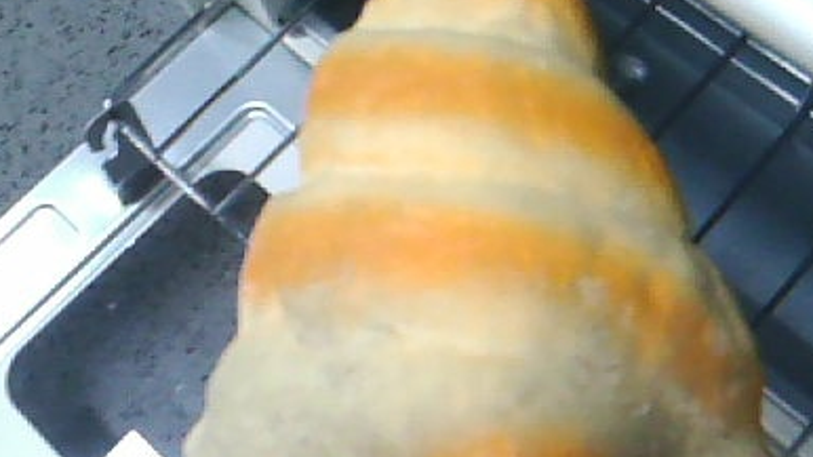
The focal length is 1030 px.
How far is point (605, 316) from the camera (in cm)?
11.2
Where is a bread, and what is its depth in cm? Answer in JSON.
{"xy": [485, 300], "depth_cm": 10.7}
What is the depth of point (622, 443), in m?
0.110
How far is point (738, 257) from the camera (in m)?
0.283
